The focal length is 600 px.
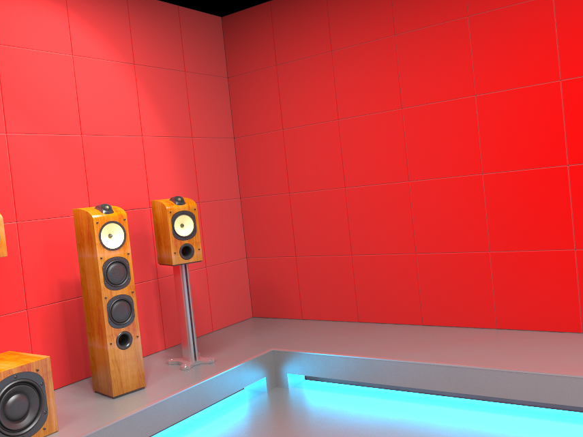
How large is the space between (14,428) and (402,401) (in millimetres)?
2050

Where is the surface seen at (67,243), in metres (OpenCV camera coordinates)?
(-1.36, 0.15, 3.64)

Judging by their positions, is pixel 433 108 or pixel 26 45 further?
pixel 433 108

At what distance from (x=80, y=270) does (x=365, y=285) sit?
2038mm

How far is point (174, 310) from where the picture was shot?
4.33m

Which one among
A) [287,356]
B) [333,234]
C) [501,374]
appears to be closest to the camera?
[501,374]

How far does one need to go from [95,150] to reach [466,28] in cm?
248

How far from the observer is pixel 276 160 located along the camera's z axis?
4.77 meters

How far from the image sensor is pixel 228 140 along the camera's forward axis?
4.93 metres

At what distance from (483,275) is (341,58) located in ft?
5.93

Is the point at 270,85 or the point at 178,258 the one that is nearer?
the point at 178,258

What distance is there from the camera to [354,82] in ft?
14.2

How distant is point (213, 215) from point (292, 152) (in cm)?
79

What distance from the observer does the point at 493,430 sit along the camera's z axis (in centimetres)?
299

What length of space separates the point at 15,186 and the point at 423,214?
2573 mm

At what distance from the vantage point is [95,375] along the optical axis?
3.36 metres

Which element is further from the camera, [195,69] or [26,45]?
[195,69]

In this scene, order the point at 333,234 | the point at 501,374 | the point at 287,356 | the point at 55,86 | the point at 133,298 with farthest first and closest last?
the point at 333,234
the point at 287,356
the point at 55,86
the point at 133,298
the point at 501,374

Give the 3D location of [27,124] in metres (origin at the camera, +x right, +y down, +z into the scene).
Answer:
(-1.53, -0.54, 3.46)

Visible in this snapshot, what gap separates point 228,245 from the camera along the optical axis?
4851mm

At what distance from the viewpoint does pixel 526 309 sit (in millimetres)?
3806

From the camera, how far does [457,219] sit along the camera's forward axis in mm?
3995

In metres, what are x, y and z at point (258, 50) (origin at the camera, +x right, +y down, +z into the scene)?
(-0.26, -1.33, 4.77)
